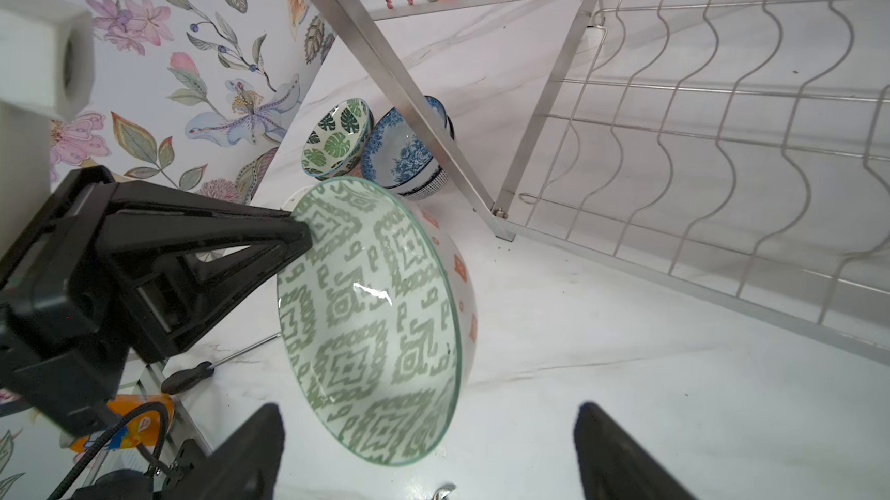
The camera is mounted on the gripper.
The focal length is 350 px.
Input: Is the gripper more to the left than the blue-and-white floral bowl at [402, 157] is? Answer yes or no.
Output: No
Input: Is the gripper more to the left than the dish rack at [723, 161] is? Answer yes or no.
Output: Yes
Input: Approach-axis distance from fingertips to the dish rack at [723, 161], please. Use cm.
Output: 21.9 centimetres
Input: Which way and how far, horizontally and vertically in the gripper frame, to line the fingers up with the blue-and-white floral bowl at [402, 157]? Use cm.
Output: Left 3.4 centimetres and down 3.2 centimetres
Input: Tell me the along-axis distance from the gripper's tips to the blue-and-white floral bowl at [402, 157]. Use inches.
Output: 14.2 inches
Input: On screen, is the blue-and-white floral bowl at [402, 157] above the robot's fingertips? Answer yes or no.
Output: Yes
